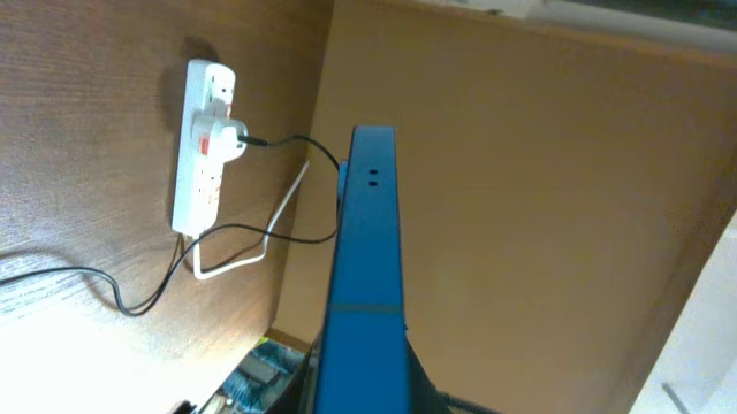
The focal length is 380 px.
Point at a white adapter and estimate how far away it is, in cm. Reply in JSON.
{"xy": [211, 147], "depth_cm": 40.3}
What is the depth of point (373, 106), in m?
0.761
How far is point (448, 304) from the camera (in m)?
0.813
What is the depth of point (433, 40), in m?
0.700
